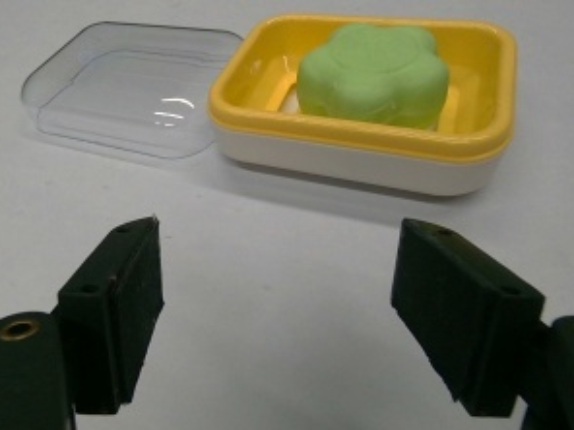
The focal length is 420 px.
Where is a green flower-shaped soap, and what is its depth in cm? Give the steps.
Pixel: (371, 78)
Edge pixels: (300, 69), (447, 79)
Size in pixels = √((447 - 300)² + (79 - 69)²) = 147 px
Physical size ≈ 6.1 cm
Distance = focal length · physical size / size in pixels = 420 · 6.1 / 147 = 17.4 cm
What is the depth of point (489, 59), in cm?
19.6
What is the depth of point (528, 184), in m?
0.183
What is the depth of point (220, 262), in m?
0.182
